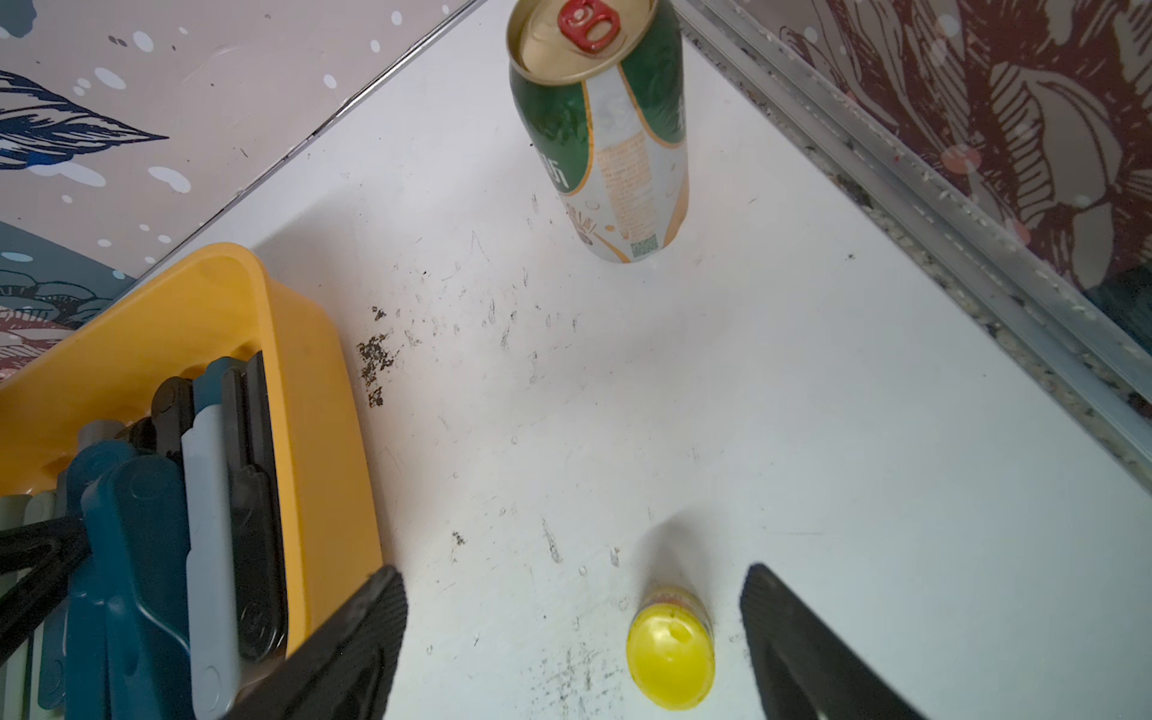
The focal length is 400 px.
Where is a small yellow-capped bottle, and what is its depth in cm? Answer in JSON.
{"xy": [669, 654], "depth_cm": 15.3}
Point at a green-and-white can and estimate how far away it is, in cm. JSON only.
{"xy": [617, 156], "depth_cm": 15.3}
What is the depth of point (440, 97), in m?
0.319
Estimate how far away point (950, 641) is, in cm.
15.7
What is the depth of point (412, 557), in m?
0.228
